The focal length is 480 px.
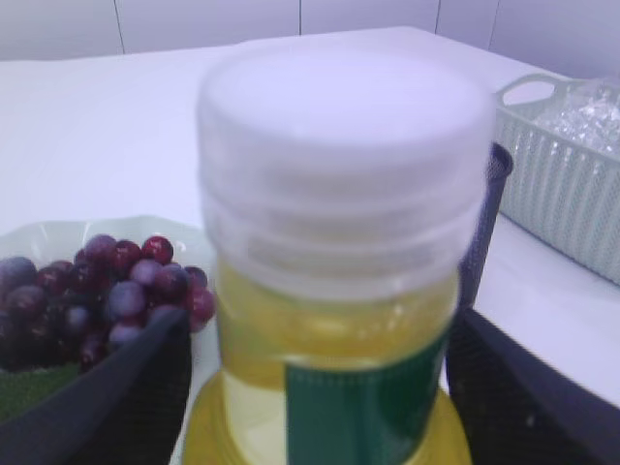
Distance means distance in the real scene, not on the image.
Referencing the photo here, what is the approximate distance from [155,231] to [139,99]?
351 millimetres

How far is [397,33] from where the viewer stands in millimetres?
1048

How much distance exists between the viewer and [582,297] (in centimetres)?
33.3

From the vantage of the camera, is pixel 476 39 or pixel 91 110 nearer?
pixel 91 110

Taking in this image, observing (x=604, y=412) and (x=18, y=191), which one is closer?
(x=604, y=412)

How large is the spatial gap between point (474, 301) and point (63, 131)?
1.618 ft

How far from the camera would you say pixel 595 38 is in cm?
80.3

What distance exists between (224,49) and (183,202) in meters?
0.560

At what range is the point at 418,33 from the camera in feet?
3.448

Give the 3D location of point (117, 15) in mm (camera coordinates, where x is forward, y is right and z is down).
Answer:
(921, -369, -385)

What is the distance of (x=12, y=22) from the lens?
2.815ft

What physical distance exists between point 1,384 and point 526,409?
0.191 meters

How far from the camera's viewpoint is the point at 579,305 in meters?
0.327

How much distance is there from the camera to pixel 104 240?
10.73 inches

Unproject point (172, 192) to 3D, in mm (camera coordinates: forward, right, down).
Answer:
(451, -130, -23)

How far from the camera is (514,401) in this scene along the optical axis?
0.274 ft

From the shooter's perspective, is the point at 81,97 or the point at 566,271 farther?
the point at 81,97
